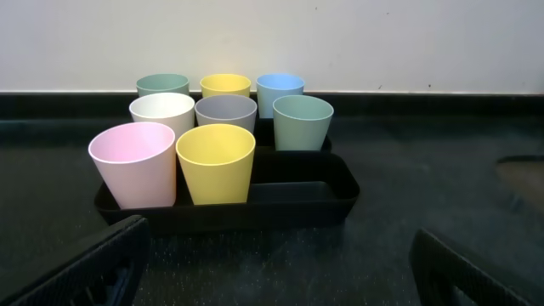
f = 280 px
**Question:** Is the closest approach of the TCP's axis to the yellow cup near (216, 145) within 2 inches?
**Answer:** no

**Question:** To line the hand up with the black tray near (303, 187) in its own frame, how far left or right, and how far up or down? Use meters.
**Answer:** right by 0.031 meters / down by 0.116 meters

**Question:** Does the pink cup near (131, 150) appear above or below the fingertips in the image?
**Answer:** above

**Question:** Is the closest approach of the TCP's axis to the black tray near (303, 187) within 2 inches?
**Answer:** no

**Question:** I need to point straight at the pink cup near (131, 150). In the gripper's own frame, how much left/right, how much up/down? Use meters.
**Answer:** left by 0.152 meters / down by 0.049 meters

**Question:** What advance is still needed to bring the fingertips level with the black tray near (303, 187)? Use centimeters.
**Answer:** 21.8 centimeters

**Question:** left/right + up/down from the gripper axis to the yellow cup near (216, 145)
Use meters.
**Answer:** left by 0.066 meters / down by 0.051 meters

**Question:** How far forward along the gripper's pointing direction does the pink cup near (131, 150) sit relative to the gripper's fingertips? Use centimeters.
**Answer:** 17.6 centimeters

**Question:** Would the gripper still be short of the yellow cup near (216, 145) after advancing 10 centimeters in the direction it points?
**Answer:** yes

